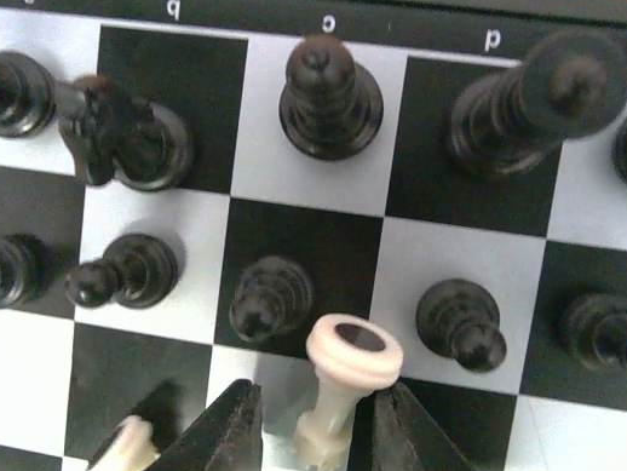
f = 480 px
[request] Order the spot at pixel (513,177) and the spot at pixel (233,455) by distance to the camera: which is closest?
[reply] spot at pixel (233,455)
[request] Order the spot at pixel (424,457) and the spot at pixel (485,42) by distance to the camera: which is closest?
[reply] spot at pixel (424,457)
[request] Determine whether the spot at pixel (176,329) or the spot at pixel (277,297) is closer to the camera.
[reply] spot at pixel (277,297)
